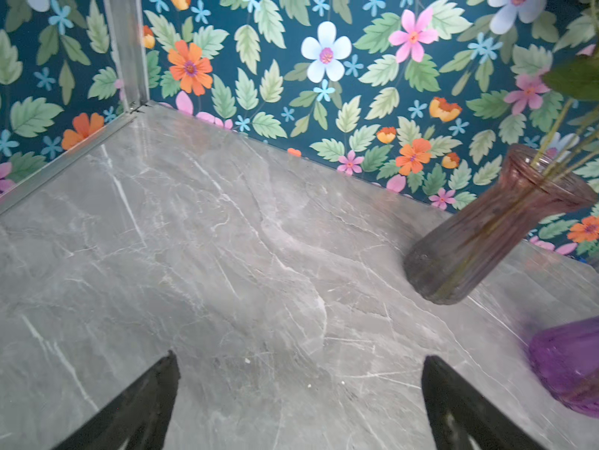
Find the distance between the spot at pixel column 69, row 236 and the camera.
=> about 294 millimetres
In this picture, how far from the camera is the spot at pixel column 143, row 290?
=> about 279 millimetres
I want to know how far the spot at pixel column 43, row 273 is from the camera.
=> about 262 millimetres
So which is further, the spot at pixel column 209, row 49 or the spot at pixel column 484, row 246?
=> the spot at pixel column 209, row 49
